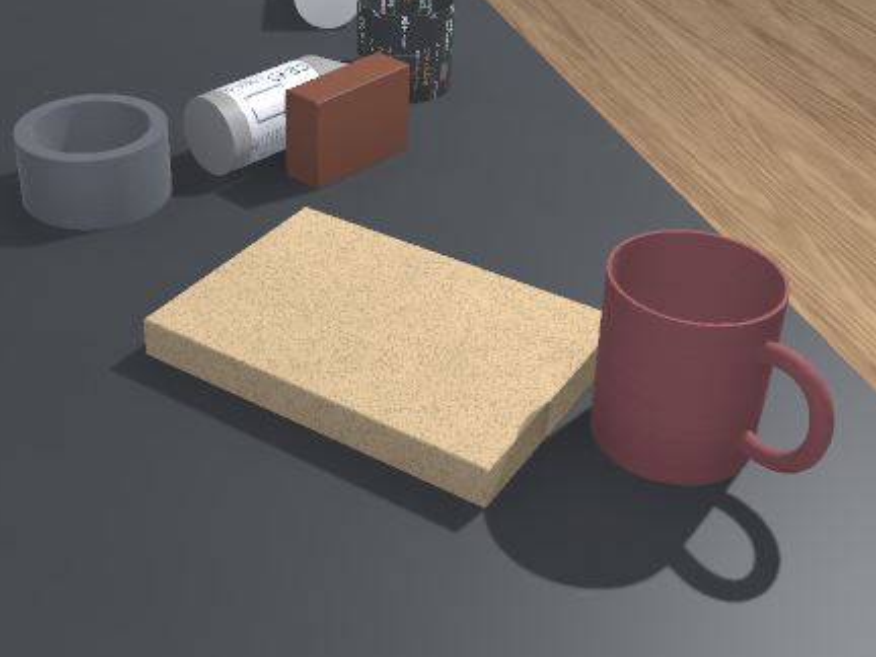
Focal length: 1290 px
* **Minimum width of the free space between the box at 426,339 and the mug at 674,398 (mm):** 8
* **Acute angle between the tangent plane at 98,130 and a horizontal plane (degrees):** 90
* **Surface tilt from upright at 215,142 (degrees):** 0
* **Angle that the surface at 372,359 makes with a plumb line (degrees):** 90
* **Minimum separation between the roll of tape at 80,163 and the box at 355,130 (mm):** 77
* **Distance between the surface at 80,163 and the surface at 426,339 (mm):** 251
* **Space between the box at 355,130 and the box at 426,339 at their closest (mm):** 61
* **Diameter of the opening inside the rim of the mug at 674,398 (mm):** 77
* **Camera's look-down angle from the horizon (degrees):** 35
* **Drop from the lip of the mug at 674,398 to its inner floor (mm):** 87
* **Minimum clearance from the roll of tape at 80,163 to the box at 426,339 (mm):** 98
